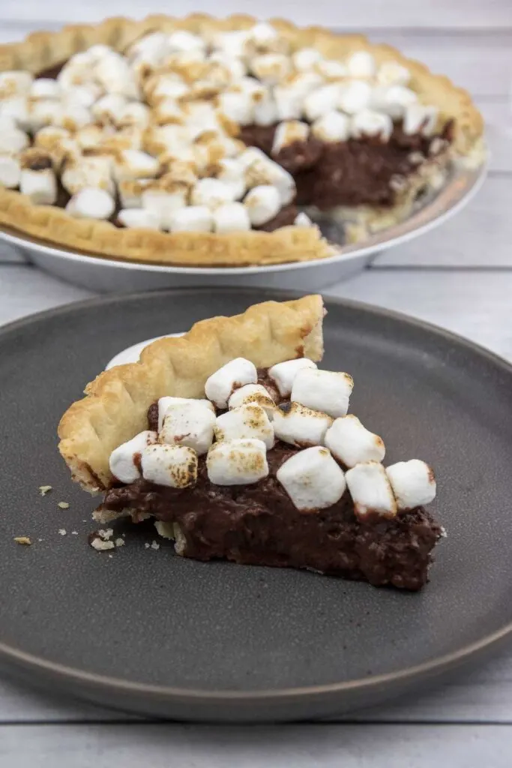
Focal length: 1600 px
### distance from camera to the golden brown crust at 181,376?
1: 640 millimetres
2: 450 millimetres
2: 450 millimetres

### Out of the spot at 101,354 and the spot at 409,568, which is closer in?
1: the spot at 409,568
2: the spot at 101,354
1: the spot at 409,568

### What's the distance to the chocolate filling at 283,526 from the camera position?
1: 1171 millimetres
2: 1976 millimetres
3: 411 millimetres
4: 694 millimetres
3: 411 millimetres

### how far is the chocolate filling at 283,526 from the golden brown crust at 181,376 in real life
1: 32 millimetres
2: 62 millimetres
2: 62 millimetres

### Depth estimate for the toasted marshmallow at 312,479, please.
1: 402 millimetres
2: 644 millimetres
1: 402 millimetres

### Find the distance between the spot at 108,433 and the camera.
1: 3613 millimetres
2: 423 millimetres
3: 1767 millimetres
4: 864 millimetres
2: 423 millimetres

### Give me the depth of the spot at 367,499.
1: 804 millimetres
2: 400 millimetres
2: 400 millimetres

